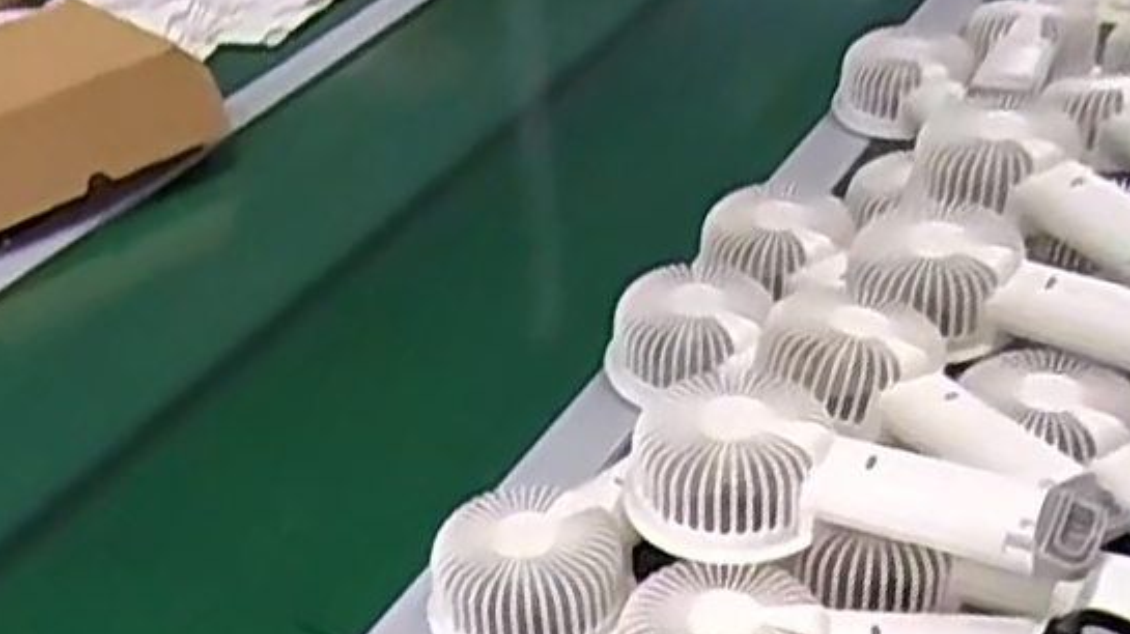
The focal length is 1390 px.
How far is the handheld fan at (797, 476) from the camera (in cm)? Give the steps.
Endpoints: (621, 485), (1115, 508)
Physical size ≈ 19.8 cm
Apparent size = √((1115 − 621)² + (508 − 485)²) = 495 px
Depth = focal length × physical size / apparent size = 1390 × 19.8 / 495 = 55.6 cm
